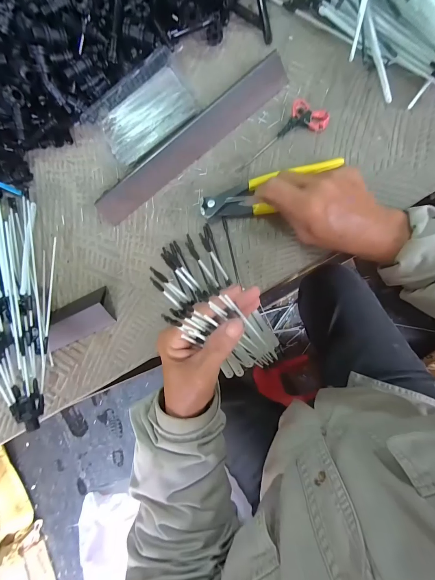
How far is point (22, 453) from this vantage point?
1.331 meters

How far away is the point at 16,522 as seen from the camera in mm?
1188

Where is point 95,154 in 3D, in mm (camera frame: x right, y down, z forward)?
(-175, -193, 392)

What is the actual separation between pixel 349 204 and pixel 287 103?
17.6 centimetres

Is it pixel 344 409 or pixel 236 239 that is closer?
pixel 236 239

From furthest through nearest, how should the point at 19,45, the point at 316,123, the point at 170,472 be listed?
the point at 19,45
the point at 316,123
the point at 170,472

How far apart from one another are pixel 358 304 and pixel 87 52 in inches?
22.17

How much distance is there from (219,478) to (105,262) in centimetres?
28.9

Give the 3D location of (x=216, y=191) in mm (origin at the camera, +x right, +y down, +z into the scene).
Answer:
(-1, -121, 337)

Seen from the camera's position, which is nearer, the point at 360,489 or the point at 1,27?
the point at 360,489

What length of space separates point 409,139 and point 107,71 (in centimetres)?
38.8

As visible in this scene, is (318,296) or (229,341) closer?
(229,341)

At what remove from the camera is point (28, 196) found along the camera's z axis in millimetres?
395

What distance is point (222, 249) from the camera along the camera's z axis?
32.9cm

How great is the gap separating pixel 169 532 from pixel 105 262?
30.1 cm

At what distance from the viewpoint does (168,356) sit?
0.233 metres

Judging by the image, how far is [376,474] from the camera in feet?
0.669

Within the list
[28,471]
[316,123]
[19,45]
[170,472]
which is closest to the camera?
[170,472]

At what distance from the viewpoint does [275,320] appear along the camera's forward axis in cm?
109.9

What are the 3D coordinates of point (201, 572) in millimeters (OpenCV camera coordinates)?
(-15, 262, 254)

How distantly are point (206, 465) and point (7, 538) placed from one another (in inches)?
60.05

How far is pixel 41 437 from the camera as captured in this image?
4.220ft

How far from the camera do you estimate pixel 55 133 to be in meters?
0.386
